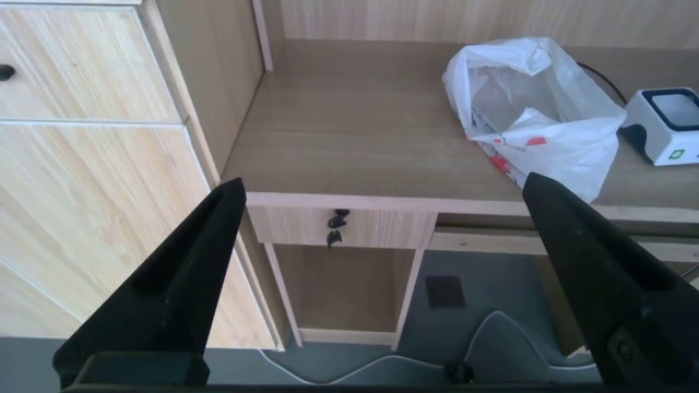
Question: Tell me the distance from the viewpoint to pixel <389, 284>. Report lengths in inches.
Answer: Roughly 41.4 inches.

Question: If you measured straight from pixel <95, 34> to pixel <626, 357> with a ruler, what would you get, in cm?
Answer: My estimate is 45.3 centimetres.

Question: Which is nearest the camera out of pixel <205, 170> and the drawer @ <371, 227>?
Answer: Pixel <205, 170>, I think.

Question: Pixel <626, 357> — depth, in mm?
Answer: Looks like 80 millimetres.

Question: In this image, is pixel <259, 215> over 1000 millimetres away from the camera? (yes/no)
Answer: No

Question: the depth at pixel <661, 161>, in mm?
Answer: Somewhere near 541 millimetres.

